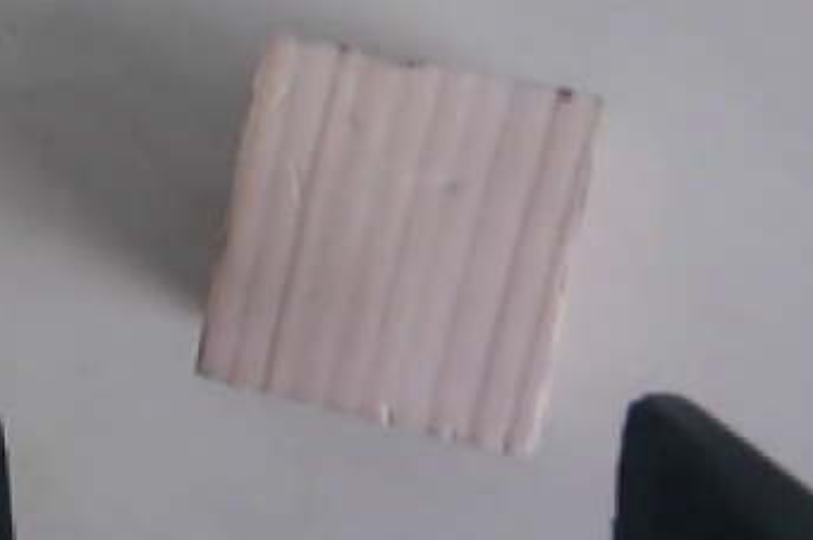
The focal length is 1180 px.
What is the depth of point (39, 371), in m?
0.222
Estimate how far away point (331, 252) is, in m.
0.163
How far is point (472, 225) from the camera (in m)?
0.160
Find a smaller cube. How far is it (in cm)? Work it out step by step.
Pixel: (405, 240)
Edge pixels: (364, 417), (432, 63)
Size in pixels = √((432 - 364)² + (417 - 63)²) = 360 px
Actual size ≈ 5.0 cm
Distance = focal length × actual size / size in pixels = 1180 × 5.0 / 360 = 16.4 cm
